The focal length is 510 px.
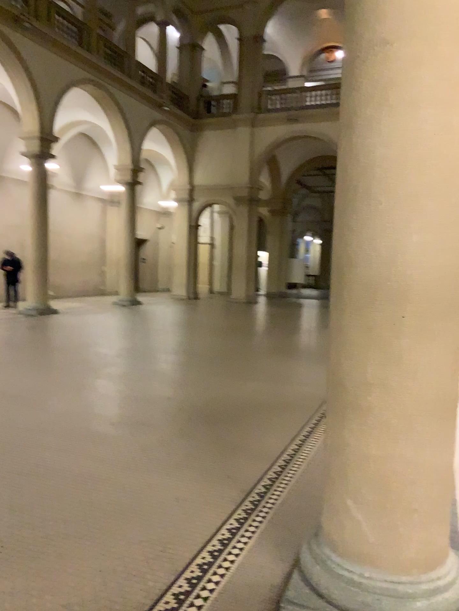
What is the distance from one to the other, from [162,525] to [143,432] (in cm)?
155

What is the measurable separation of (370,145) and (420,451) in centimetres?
119

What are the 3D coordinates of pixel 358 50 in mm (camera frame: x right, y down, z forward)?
(505, -968, 1979)

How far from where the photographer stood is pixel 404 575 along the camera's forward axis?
6.57ft

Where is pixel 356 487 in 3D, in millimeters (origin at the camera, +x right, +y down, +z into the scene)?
(510, 752, 2033)

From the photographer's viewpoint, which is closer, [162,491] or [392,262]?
[392,262]

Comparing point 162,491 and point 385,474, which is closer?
point 385,474

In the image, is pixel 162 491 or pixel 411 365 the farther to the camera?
pixel 162 491

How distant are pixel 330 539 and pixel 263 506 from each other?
3.19 ft

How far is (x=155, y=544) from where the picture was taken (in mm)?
2623

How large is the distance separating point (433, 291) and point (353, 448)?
0.69 meters

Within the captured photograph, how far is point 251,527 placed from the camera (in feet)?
9.24

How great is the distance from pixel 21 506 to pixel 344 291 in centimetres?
230

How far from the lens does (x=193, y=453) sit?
3885 millimetres

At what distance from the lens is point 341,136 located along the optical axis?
82.7 inches

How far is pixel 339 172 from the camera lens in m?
2.08

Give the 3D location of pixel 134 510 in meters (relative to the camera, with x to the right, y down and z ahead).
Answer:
(-0.55, 1.24, 2.97)

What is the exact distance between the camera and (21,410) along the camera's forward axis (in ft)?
15.5

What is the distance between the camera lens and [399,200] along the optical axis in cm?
191

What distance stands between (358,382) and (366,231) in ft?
1.94

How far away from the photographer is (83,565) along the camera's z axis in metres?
2.42
